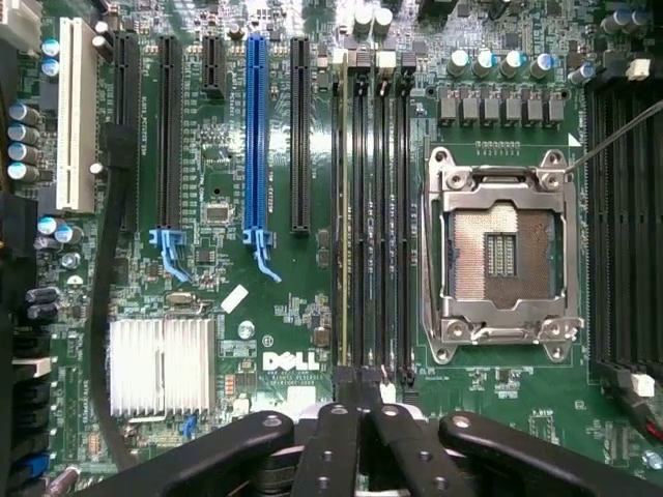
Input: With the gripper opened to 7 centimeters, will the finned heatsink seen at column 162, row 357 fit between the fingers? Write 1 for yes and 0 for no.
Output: 1
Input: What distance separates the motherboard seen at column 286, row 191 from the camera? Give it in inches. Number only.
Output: 7.6
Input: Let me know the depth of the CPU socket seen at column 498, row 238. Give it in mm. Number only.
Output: 194
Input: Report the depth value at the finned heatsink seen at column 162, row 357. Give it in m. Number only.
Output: 0.183
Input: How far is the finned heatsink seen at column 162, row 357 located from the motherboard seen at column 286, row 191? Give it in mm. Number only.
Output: 95
